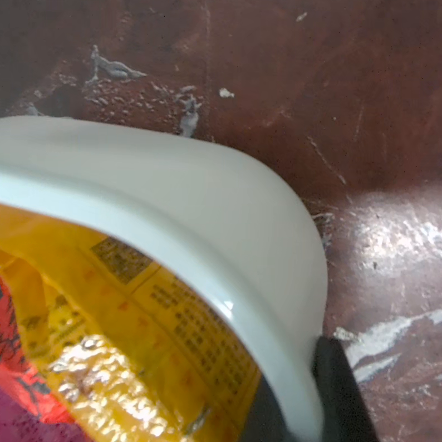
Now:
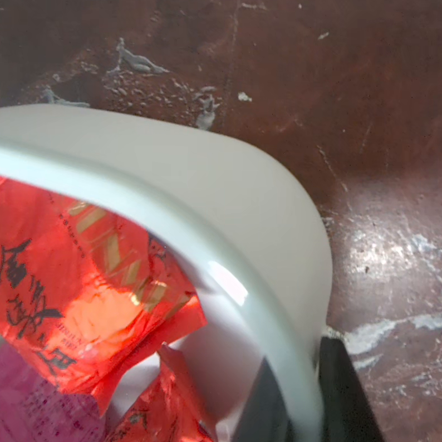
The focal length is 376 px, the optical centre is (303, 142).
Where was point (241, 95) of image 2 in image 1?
[223, 91]
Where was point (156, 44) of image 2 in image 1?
[129, 48]
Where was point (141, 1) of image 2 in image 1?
[109, 3]
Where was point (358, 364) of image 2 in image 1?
[376, 366]
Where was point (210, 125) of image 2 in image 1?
[194, 127]
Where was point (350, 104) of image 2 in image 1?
[338, 89]
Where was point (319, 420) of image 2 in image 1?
on the gripper
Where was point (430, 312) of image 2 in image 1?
out of view
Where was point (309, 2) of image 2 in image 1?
out of view
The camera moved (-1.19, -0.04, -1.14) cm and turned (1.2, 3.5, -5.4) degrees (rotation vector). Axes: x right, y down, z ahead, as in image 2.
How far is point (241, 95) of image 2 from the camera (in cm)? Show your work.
Match in image 1: (223, 91)
Lens distortion: small
Without the rotation = (223, 91) rotated by (-1.2, -3.5, 5.4) degrees = (204, 90)
Shift in x = 204 - 241 = -37 px
Pixels from centre = 204 - 303 = -99 px
Depth = (focal length * move right - pixels from centre * move ahead) / shift = (376 * (-1.19) - (-99) * (-1.14)) / (-37) = (-447.44 - 112.86) / (-37) = -560.3 / (-37) = 15.1 cm
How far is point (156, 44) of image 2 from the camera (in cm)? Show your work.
Match in image 1: (129, 48)
Lens distortion: small, but non-square pixels can throw off triangulation
Depth: about 14.8 cm
